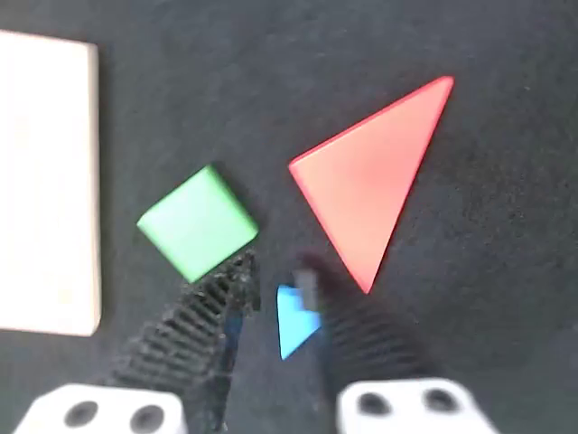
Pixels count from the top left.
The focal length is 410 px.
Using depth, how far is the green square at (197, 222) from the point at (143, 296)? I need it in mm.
Close to 50 mm.
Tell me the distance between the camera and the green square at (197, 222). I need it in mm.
About 169 mm.
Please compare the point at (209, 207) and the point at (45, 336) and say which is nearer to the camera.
The point at (209, 207), it seems.
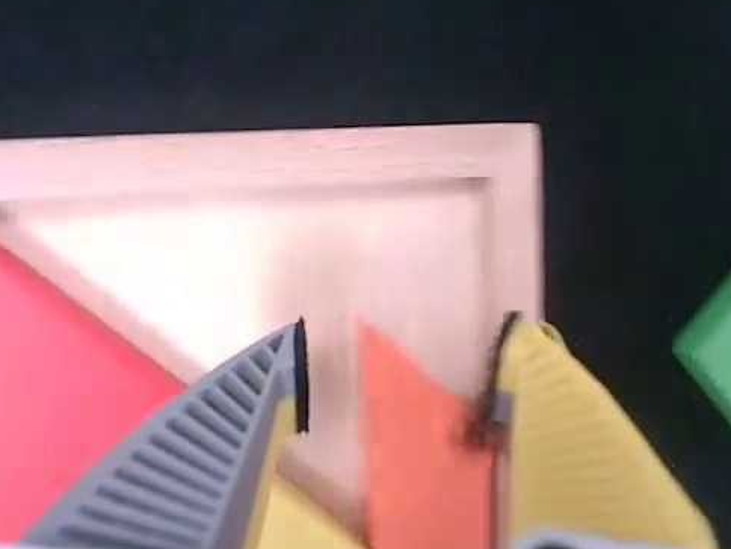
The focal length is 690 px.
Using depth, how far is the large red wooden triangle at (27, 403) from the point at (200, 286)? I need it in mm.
Close to 36 mm.
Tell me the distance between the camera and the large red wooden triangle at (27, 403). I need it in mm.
About 121 mm.
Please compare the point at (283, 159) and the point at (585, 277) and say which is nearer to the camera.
The point at (283, 159), it seems.
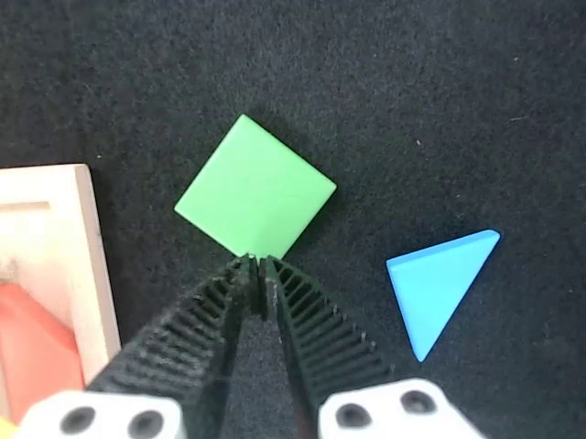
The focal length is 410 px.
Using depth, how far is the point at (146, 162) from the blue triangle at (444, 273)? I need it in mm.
Close to 99 mm.
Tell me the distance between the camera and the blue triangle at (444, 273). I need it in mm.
About 127 mm.
